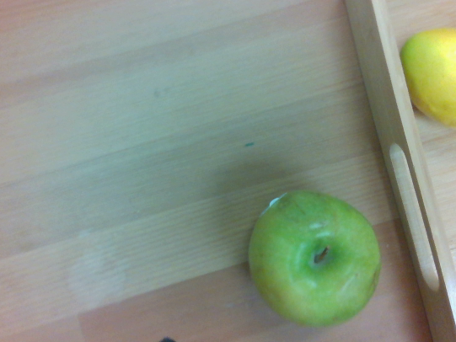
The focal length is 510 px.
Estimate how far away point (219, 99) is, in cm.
29.7
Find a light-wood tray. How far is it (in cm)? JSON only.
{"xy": [400, 174], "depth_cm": 28.6}
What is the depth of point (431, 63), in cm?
27.4
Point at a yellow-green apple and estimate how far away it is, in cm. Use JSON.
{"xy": [314, 258], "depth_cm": 24.6}
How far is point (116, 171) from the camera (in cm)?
29.1
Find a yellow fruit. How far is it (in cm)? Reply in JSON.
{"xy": [437, 75], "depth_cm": 27.3}
